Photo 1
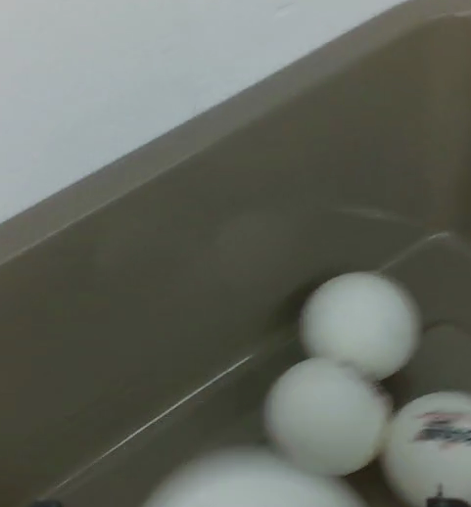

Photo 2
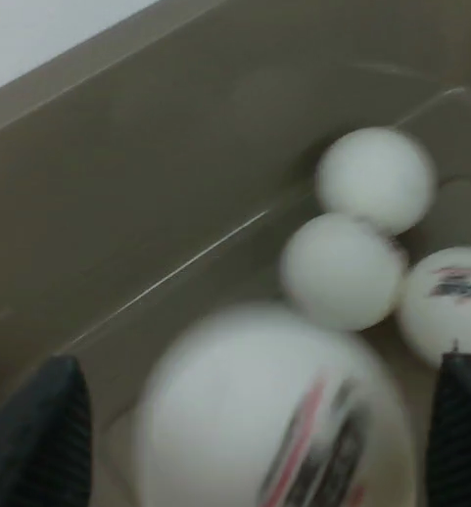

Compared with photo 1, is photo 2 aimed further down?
yes
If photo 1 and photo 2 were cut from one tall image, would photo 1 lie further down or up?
up
